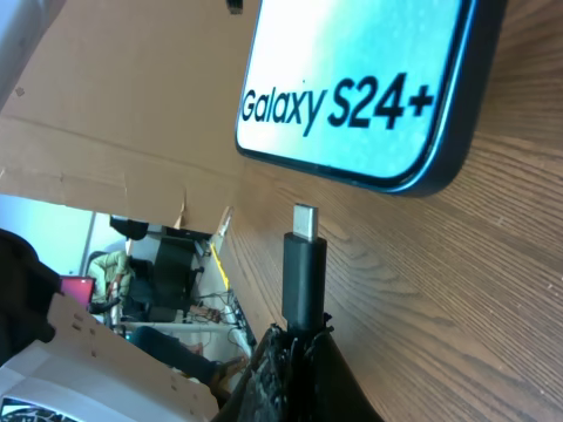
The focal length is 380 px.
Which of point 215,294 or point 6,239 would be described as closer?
point 6,239

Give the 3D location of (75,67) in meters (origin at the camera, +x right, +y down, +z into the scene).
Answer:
(-0.357, -0.251, 0.685)

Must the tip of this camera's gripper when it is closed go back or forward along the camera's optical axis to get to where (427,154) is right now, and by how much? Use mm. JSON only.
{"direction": "back", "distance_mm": 43}

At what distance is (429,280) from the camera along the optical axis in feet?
1.16

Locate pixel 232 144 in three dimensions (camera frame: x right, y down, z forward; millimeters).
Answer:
(-105, -146, 850)

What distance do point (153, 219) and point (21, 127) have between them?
0.28 meters

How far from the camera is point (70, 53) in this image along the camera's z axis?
67.6 centimetres

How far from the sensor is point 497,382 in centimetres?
27.9

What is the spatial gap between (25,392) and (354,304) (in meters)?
0.32

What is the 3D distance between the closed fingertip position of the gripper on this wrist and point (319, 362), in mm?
23

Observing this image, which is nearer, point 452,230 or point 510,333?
point 510,333

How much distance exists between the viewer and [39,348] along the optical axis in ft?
0.84

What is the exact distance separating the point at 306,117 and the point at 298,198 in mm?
545

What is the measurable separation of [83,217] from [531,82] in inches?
136.77

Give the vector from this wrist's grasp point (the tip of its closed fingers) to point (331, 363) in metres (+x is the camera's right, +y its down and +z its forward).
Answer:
(0.003, -0.005, -0.023)

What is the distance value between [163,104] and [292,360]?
0.77 metres

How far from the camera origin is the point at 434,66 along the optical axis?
51mm

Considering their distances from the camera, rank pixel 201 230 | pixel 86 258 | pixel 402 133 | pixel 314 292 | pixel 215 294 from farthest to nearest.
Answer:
1. pixel 86 258
2. pixel 215 294
3. pixel 201 230
4. pixel 314 292
5. pixel 402 133

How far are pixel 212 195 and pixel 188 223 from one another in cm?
8.4

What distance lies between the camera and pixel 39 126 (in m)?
0.70

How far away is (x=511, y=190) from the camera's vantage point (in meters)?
0.30

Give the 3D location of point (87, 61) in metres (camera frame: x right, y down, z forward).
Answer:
(-0.340, -0.263, 0.690)

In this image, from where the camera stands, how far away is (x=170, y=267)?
3.34 metres

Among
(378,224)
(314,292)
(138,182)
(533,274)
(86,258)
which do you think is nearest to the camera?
(314,292)

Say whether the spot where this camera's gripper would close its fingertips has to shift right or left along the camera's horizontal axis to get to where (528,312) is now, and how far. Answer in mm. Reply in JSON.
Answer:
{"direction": "right", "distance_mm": 177}

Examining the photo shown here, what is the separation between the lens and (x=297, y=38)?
0.09m

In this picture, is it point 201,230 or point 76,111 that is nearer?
point 76,111
